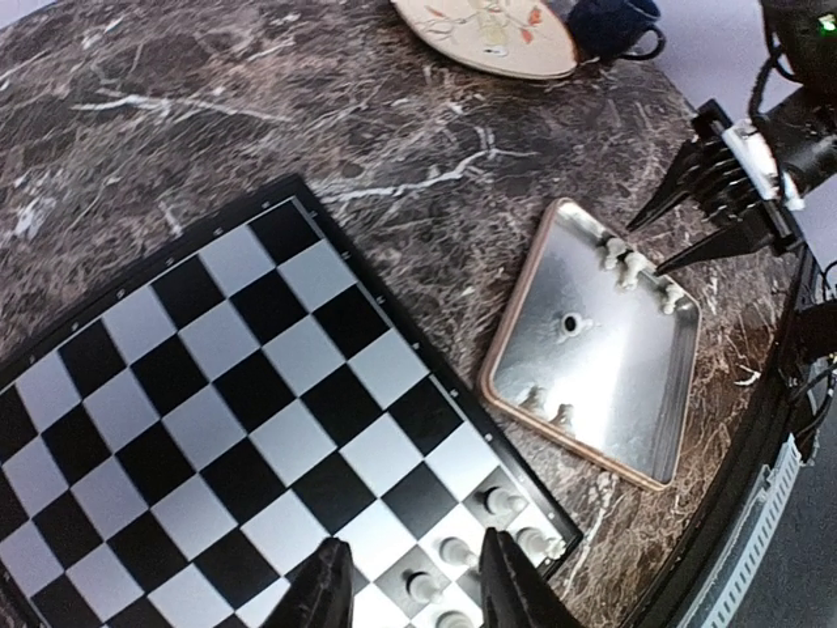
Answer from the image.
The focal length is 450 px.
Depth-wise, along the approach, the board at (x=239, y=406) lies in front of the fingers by 108 mm.
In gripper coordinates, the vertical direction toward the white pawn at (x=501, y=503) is down.
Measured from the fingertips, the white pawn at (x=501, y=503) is 146 mm away.
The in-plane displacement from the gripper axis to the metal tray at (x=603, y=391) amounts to 133 mm right and 79 mm down.
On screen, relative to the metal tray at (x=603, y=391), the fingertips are lower.
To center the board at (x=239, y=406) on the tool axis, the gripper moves 85 mm left and 37 mm down.
